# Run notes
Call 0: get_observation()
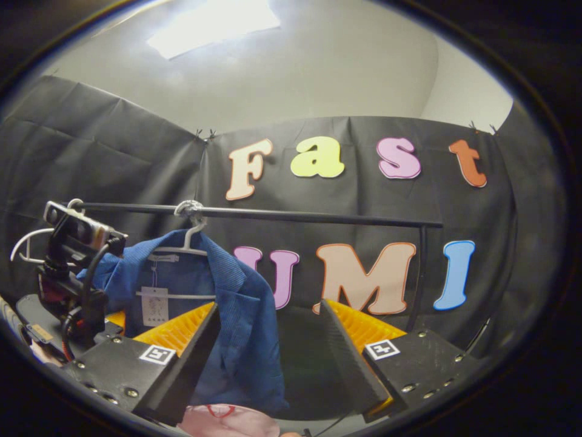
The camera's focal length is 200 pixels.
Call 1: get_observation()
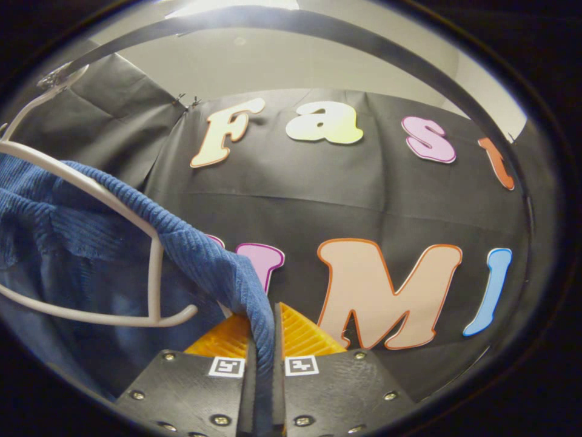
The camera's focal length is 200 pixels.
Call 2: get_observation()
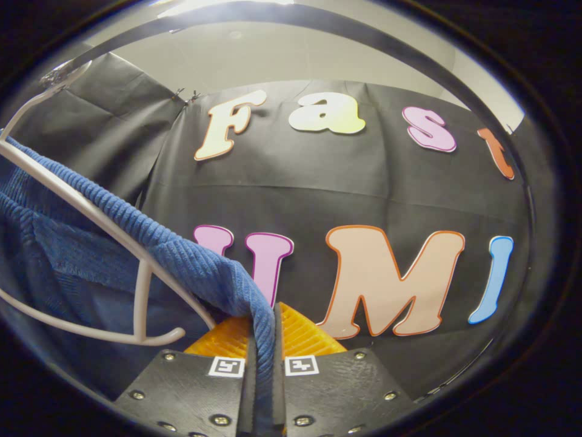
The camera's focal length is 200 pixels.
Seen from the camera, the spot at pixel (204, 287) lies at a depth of 99 millimetres.
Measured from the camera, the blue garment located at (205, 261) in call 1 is 101 millimetres away.
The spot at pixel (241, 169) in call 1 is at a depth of 520 millimetres.
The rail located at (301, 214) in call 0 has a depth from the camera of 317 millimetres.
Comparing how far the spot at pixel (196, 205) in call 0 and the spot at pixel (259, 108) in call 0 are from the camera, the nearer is the spot at pixel (196, 205) in call 0.
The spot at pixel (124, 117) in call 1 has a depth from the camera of 431 millimetres.
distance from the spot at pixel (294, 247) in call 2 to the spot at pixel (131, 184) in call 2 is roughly 630 millimetres
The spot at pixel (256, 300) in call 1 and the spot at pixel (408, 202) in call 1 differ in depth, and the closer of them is the spot at pixel (256, 300) in call 1.
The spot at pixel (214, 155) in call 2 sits 559 millimetres from the camera.
